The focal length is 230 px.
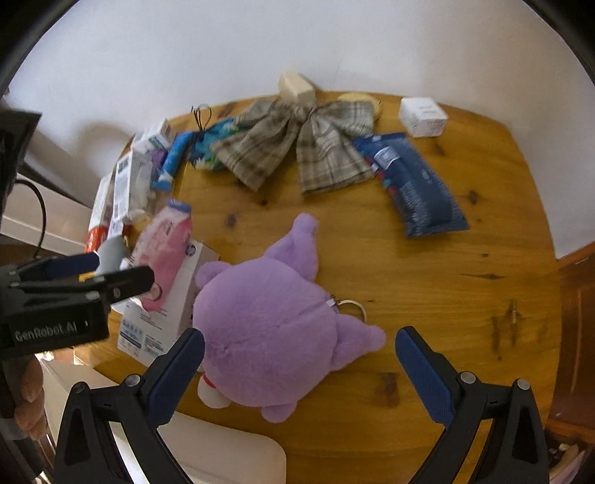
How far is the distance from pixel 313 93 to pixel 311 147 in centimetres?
8.7

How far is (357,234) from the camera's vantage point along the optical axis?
7.94 inches

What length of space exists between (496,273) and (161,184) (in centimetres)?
39.0

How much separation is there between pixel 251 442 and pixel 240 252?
0.592 feet

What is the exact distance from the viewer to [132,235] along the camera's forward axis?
0.24 meters

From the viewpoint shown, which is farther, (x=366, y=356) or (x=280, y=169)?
(x=280, y=169)

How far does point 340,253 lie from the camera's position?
0.20 m

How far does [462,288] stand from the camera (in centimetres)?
17.5

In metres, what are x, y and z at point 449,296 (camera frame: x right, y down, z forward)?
(0.133, 0.032, 0.176)

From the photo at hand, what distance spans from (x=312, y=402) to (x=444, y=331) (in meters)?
0.13

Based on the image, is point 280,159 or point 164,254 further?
point 280,159

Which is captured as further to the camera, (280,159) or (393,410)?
(280,159)

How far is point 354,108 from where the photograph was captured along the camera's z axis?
0.22 meters

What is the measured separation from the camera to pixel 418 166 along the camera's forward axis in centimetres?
17.7

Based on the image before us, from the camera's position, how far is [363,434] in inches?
6.11

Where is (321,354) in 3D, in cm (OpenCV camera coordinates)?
(1.2, 5.6, 13.0)

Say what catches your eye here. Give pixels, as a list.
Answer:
- white tray [230, 458]
- purple plush [268, 334]

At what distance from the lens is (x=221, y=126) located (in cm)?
23.8
